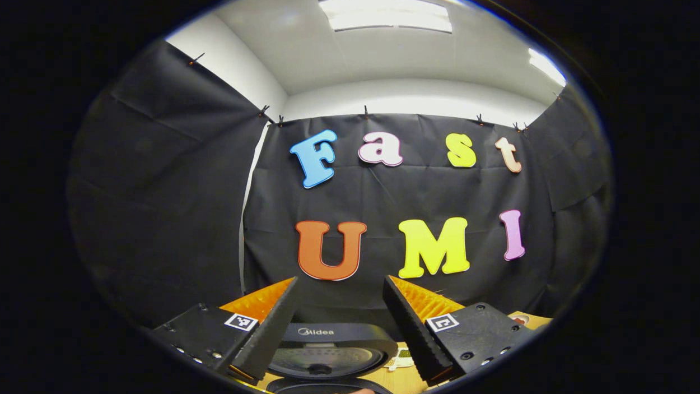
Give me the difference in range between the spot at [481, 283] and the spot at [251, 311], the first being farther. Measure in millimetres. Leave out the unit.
499
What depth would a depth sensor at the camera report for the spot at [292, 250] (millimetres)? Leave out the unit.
748
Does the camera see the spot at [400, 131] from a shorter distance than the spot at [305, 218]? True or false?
False
